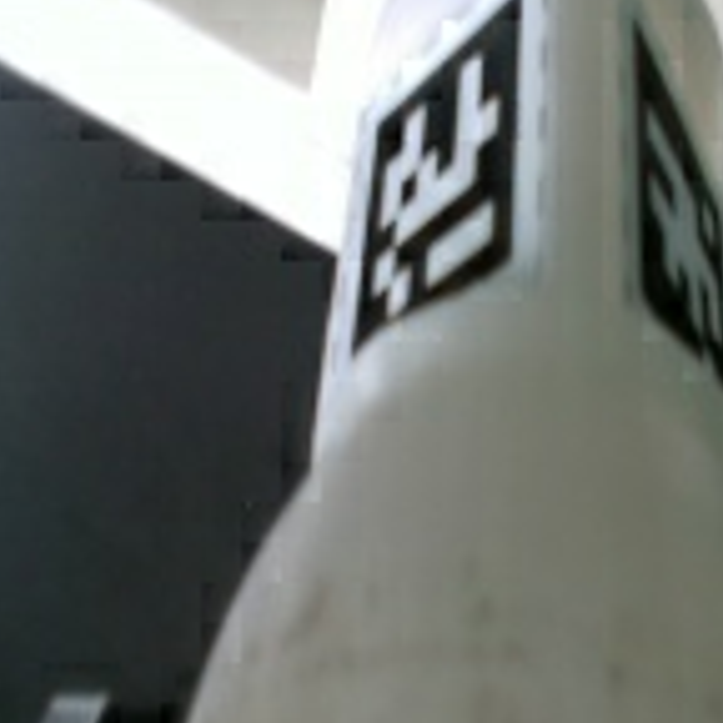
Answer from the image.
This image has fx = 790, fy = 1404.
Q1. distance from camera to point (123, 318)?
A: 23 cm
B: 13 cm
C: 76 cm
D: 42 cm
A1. A

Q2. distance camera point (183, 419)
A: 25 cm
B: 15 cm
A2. A

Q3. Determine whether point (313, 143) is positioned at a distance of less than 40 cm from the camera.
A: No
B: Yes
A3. B

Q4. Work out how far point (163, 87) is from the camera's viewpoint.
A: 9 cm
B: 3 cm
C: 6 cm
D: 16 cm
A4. D

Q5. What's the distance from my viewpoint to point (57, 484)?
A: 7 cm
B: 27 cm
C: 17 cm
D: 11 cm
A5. B

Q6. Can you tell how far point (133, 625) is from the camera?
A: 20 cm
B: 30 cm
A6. B

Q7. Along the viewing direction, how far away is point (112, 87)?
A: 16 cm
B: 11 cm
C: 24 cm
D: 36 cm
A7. A

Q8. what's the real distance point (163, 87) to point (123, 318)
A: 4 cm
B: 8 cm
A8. B

